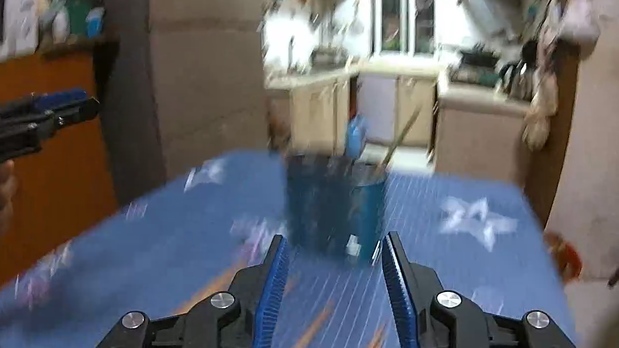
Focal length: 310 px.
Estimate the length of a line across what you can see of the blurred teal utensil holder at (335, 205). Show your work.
Real size ≈ 13.3 cm
Opposite edges: (286, 204), (384, 212)
Size in pixels = √((384 - 286)² + (212 - 204)²) = 98 px
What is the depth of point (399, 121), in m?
2.967
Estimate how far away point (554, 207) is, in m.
1.112
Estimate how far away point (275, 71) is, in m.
2.416
